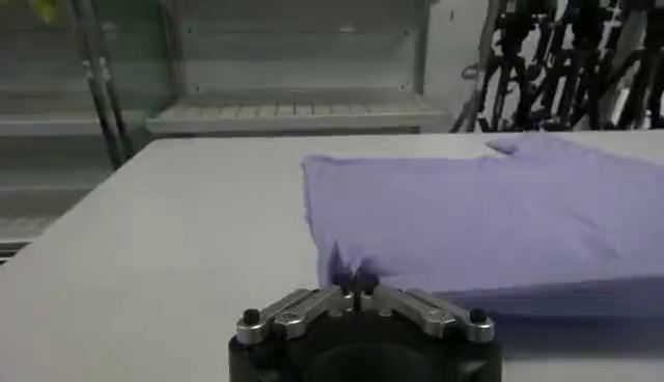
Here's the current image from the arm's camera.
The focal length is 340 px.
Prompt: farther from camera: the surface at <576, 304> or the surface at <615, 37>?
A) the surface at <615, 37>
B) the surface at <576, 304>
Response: A)

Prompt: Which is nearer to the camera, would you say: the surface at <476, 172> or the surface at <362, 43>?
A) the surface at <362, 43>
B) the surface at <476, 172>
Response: B)

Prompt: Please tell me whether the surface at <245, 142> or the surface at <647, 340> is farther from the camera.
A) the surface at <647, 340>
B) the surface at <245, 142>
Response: B)

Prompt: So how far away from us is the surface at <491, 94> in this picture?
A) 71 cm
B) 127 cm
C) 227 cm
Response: B)

